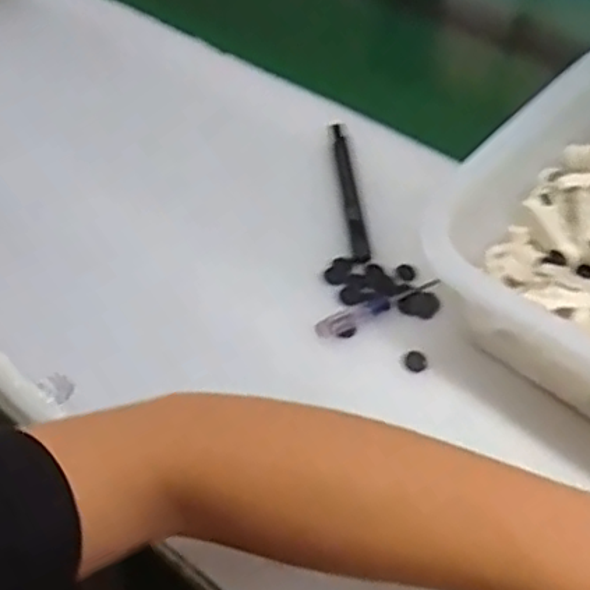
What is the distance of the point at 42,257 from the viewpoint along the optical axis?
839 mm

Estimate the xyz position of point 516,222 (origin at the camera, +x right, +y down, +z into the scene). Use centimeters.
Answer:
(13.8, -4.5, 49.5)

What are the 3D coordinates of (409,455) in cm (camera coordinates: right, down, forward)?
(4.4, 6.2, 30.3)

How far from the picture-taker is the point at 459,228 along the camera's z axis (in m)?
0.487

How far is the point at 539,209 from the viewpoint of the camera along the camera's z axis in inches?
18.97

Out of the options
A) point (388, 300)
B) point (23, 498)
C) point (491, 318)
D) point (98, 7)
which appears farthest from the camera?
point (98, 7)

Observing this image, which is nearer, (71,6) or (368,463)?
(368,463)

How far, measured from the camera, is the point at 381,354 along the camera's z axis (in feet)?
1.565

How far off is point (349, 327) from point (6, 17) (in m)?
0.470

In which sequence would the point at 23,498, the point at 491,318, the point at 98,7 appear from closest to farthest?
the point at 23,498 < the point at 491,318 < the point at 98,7

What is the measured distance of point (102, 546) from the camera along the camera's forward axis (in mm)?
297

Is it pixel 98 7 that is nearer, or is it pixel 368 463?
pixel 368 463

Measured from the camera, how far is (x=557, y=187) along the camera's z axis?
497 mm

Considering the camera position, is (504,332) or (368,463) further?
(504,332)

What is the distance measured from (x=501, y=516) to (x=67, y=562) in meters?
0.163

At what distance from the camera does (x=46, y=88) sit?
76.6cm

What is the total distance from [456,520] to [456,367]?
0.672ft

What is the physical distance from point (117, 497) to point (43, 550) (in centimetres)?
3.3

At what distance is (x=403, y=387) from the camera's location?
468 mm

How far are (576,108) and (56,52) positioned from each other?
1.574 ft

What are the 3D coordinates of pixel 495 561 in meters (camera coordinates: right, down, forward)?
(0.071, 0.094, 0.276)

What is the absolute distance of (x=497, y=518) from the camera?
27.8 cm

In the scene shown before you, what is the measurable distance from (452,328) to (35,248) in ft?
1.696
